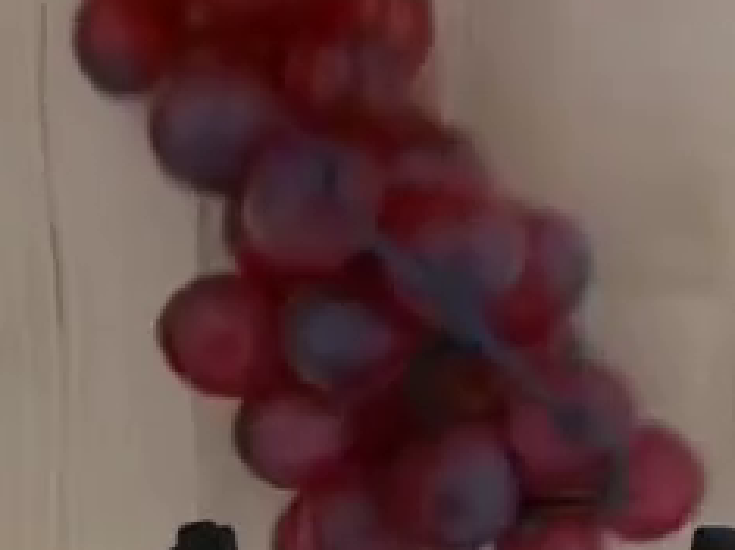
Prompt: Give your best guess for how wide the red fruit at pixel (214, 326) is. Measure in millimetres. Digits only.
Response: 17

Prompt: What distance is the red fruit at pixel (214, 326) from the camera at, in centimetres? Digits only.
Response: 13.9

